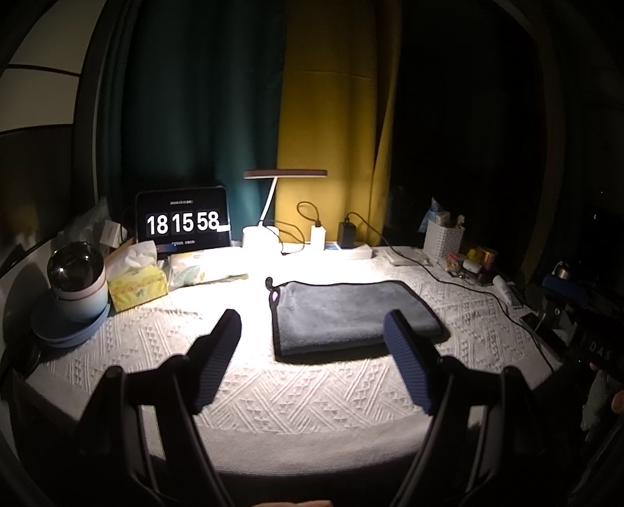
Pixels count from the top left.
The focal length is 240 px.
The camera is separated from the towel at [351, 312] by 42 cm.
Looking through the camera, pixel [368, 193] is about 65 cm away.
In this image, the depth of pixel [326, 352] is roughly 34 cm.
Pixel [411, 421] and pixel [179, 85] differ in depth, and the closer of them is pixel [411, 421].
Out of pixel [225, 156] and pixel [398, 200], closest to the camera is pixel [225, 156].
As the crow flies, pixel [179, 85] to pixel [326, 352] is 70 cm.
